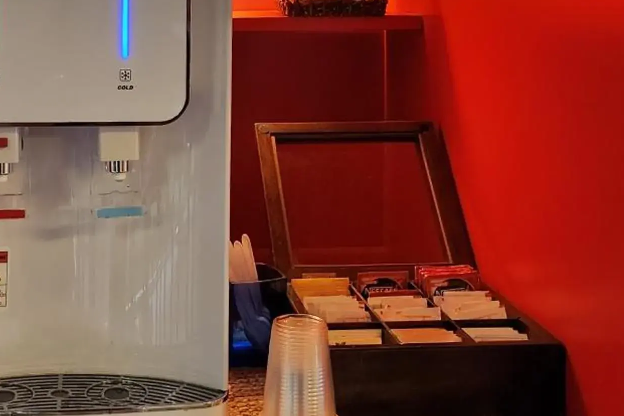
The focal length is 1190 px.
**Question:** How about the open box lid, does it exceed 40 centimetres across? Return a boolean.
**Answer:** false

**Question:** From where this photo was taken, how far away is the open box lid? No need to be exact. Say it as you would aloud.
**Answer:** one hundred thirty-one centimetres

